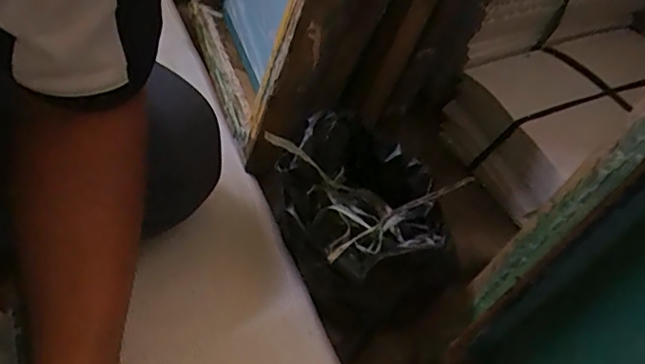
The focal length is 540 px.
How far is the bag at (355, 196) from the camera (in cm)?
49.4
